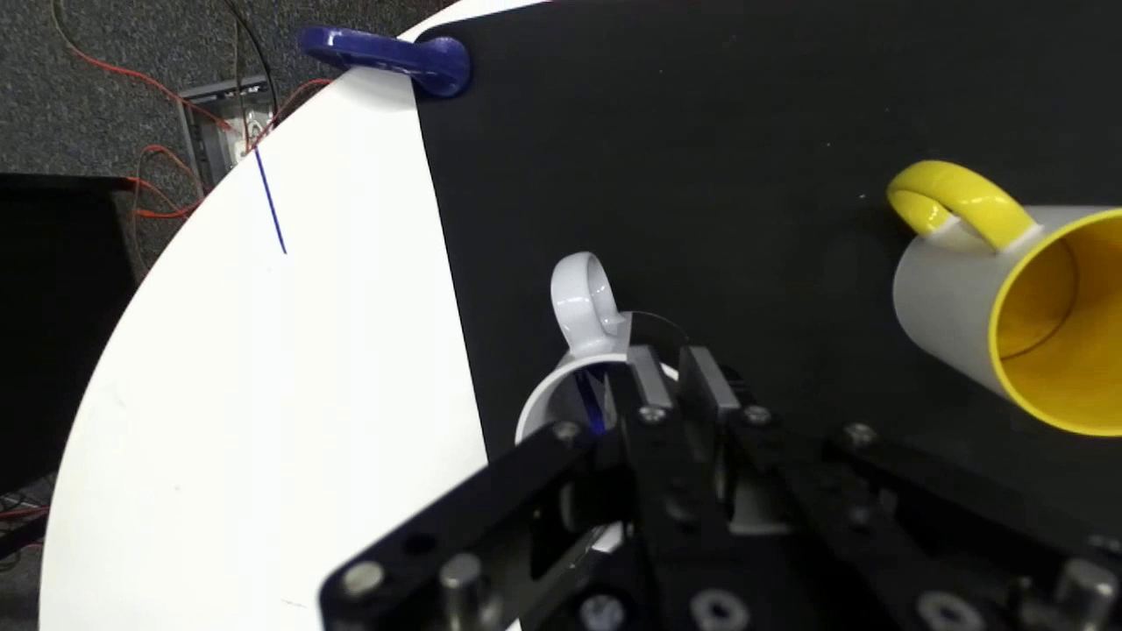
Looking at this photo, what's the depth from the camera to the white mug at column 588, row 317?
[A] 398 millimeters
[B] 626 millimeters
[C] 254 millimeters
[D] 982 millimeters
[C]
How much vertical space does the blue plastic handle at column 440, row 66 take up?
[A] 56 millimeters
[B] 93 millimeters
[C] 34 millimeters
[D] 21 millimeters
[C]
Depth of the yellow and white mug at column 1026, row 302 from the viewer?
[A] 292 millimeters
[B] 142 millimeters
[A]
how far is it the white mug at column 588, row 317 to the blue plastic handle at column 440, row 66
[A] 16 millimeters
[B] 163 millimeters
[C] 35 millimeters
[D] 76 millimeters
[B]
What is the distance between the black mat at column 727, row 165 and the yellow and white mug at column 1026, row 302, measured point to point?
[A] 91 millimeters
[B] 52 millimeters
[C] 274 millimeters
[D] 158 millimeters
[D]
